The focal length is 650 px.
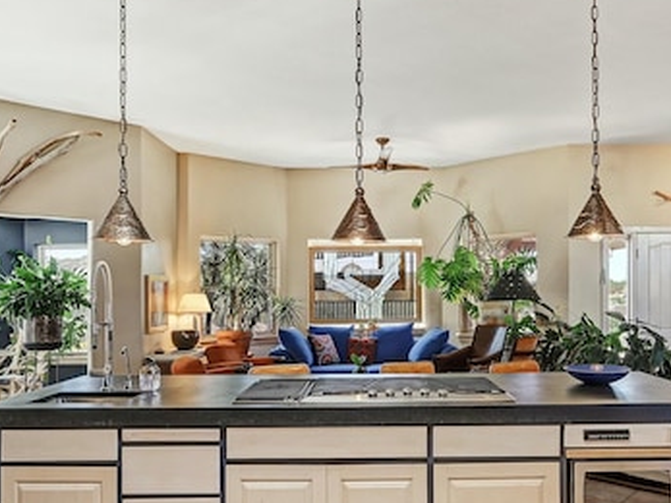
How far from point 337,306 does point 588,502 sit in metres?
6.20

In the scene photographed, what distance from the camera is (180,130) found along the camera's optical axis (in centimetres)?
680

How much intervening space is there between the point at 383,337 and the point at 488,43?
4.36 m

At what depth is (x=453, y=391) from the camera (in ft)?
9.47

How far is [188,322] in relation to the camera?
7629mm

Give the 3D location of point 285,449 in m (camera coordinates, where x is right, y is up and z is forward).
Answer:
(-0.20, -0.81, 2.65)

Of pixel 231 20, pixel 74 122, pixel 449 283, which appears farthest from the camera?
pixel 449 283

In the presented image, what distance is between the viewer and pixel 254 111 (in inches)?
239

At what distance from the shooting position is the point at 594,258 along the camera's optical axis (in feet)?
22.5

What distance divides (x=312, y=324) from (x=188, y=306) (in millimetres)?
1794

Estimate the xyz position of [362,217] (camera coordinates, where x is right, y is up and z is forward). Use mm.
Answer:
(151, 175, 3498)

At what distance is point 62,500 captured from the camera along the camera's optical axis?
2674 mm

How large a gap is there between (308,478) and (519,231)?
5.43 m

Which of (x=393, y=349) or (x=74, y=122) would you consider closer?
(x=74, y=122)

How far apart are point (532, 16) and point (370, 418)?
2.65 metres

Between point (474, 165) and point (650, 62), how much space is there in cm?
357

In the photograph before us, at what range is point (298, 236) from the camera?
28.4ft

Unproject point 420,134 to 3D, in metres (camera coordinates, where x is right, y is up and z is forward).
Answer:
(0.89, 1.20, 6.81)

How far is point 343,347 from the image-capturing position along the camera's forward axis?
8025mm

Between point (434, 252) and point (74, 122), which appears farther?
point (434, 252)

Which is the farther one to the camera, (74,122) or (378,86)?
(74,122)

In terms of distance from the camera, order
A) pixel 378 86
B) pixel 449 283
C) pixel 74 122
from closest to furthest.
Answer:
pixel 378 86
pixel 74 122
pixel 449 283

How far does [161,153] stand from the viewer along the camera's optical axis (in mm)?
7331
